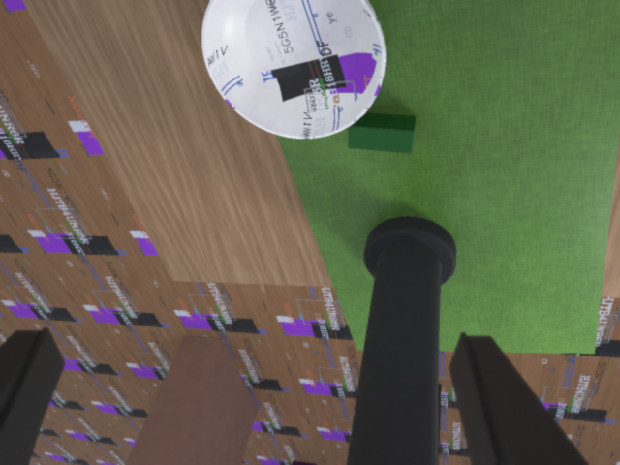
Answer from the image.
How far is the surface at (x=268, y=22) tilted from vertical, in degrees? Around 90 degrees
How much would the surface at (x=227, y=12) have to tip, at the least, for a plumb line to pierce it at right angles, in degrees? Around 46 degrees
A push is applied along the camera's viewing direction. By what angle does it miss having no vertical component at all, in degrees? Around 44 degrees
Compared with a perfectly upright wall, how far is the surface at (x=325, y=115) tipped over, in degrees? Around 38 degrees
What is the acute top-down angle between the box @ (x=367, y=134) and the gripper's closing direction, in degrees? Around 4 degrees
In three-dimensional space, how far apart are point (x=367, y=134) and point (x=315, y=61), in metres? Around 0.07 m
